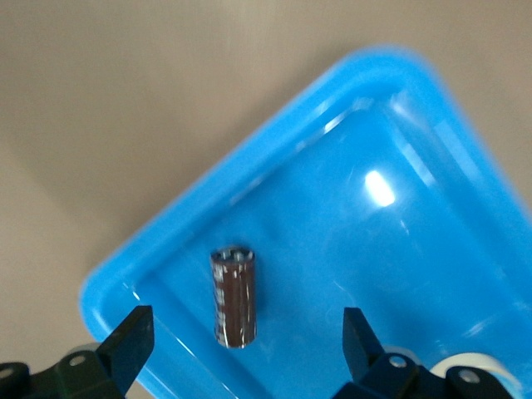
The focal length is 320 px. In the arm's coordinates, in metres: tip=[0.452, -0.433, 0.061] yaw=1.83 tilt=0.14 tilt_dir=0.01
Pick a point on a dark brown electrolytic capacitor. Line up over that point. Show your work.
Dark brown electrolytic capacitor: at (233, 262)
Spot straight below the gripper: (255, 283)
Error right in the picture ≈ -0.012 m
Error up in the picture ≈ 0.017 m
Picture right, in the arm's axes = (cos(yaw), sin(yaw)) = (cos(1.83), sin(1.83)) = (-0.256, 0.967)
Picture up, in the arm's axes = (-sin(yaw), cos(yaw)) = (-0.967, -0.256)
Move = error right × picture right + error up × picture up = -0.012 × (-0.256, 0.967) + 0.017 × (-0.967, -0.256) = (-0.013, -0.016) m
New position = tip + move = (0.452, -0.433) + (-0.013, -0.016) = (0.439, -0.449) m
Distance to move = √((-0.013)² + (-0.016)²) = 0.021 m
Already lined up (within 0.02 m)? 0.021 ≥ 0.02, so no
